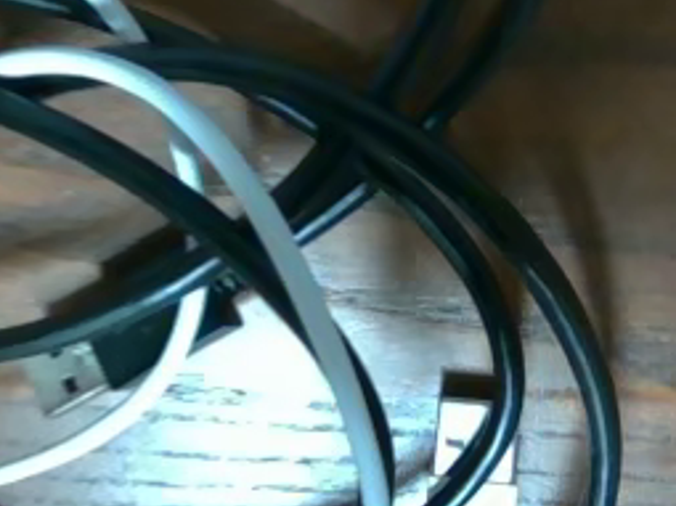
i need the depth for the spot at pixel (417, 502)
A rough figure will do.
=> 5 inches
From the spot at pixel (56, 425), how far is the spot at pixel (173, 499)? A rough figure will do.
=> 1 inch
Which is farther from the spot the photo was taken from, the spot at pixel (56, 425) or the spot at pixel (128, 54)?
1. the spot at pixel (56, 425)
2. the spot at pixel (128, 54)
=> 1
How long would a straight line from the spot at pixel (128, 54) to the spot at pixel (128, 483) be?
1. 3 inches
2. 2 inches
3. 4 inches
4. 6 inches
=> 1
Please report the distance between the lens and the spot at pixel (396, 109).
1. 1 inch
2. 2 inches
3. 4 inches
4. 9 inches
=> 3
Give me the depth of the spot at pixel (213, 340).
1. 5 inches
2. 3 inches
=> 1
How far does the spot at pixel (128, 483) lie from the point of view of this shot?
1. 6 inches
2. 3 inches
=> 1
